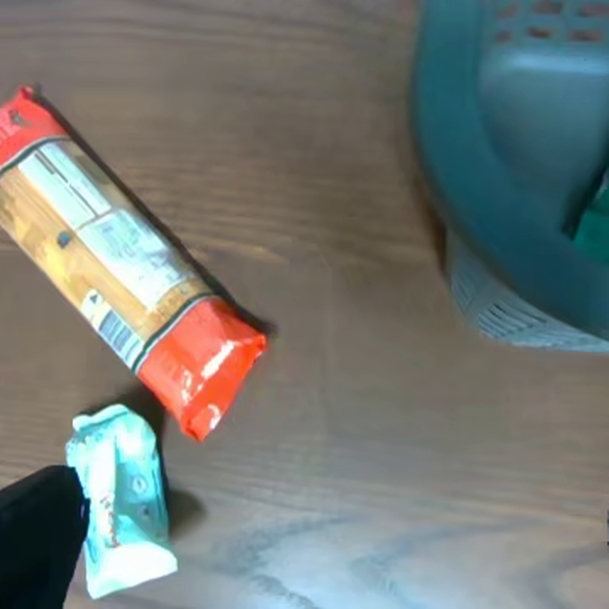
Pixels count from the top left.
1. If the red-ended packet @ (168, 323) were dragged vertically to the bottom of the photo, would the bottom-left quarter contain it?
yes
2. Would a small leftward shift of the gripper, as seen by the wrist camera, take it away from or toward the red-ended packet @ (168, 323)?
toward
